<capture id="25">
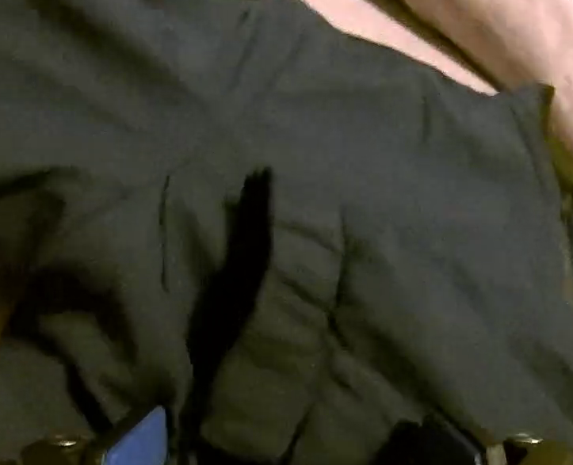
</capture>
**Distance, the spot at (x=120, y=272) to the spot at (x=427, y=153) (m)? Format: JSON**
{"value_m": 0.189}

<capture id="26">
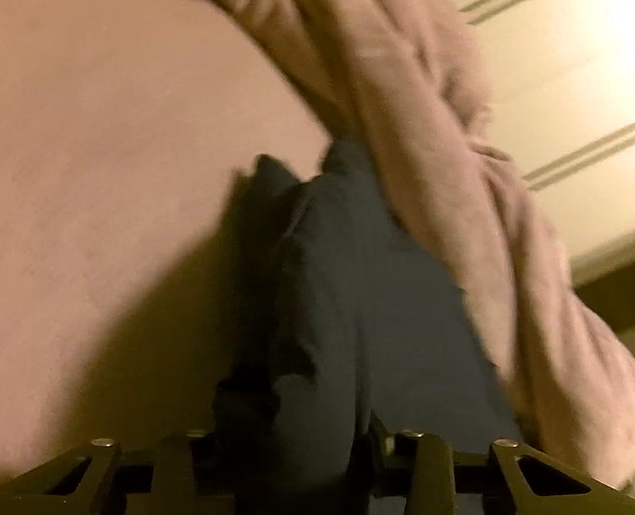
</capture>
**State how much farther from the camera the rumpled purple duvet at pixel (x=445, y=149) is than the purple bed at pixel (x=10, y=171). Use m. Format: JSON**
{"value_m": 0.317}

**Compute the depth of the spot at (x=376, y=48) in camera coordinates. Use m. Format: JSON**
{"value_m": 0.446}

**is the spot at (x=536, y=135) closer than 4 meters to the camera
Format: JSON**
{"value": true}

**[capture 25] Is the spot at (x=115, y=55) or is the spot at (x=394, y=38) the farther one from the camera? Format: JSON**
{"value": "spot at (x=394, y=38)"}

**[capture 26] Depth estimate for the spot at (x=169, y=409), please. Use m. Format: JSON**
{"value_m": 0.179}

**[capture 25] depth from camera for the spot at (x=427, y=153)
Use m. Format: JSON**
{"value_m": 0.291}

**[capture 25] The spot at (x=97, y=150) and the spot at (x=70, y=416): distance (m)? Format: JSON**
{"value_m": 0.073}

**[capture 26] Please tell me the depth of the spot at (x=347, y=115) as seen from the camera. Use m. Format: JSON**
{"value_m": 0.486}

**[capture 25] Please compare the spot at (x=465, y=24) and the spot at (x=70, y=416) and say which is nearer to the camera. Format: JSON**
{"value": "spot at (x=70, y=416)"}

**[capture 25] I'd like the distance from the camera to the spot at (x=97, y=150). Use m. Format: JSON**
{"value_m": 0.162}

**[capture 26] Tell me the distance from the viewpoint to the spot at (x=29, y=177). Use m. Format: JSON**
{"value_m": 0.170}

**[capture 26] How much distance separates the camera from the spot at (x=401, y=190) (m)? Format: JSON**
{"value_m": 0.489}

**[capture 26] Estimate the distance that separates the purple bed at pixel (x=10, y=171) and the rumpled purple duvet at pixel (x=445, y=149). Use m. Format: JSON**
{"value_m": 0.433}

